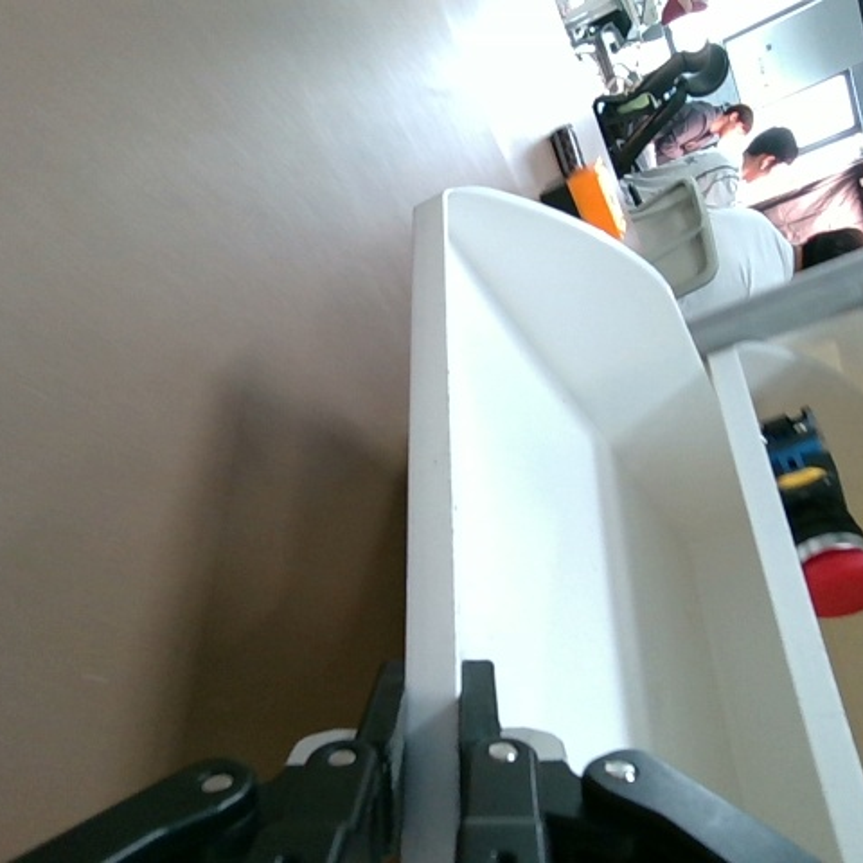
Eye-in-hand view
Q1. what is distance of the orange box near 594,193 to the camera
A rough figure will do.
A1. 72 centimeters

